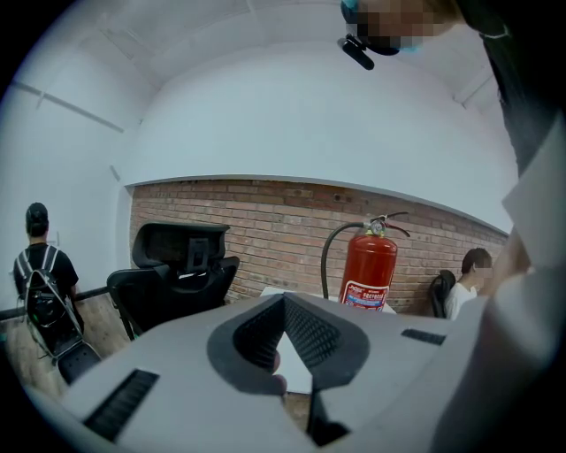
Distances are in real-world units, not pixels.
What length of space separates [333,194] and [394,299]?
0.861 meters

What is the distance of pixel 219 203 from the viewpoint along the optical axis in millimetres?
925

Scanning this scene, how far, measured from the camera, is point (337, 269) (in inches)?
30.83

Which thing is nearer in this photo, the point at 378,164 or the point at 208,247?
the point at 208,247

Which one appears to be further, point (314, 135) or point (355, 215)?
point (355, 215)

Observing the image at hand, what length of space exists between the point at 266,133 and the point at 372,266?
0.860 meters

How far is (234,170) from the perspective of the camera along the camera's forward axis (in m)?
0.747

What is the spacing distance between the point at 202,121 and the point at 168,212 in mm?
854

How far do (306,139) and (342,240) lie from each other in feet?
2.099

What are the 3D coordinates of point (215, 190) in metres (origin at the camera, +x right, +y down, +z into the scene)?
(-0.505, -0.280, 0.934)

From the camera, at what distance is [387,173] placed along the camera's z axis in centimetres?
60.6

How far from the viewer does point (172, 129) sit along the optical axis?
869 millimetres

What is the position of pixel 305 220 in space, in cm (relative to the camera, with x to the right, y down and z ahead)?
(14.7, -4.2, 82.3)

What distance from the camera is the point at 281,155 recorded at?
70.1cm

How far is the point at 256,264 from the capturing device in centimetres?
87.0

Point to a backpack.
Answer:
(41, 284)

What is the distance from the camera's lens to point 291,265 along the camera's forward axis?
0.831 metres

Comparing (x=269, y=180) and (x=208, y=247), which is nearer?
(x=208, y=247)
